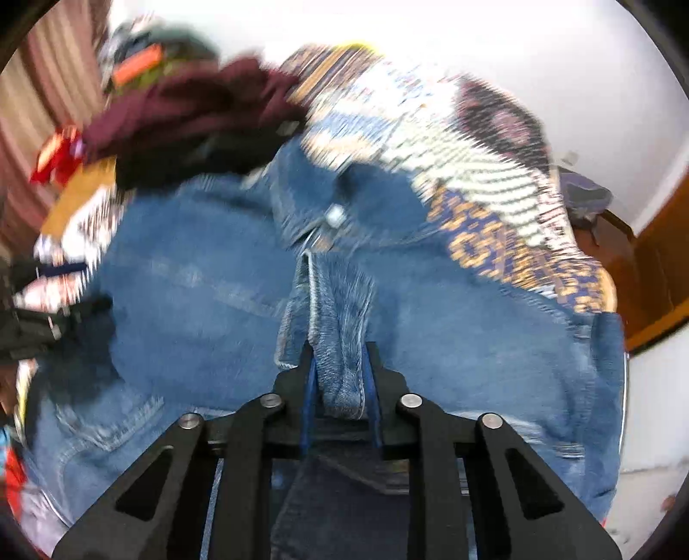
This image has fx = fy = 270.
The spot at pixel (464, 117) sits 39.9 centimeters from the camera.
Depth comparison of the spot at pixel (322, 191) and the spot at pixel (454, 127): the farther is the spot at pixel (454, 127).
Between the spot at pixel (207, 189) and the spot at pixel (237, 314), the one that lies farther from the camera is the spot at pixel (207, 189).
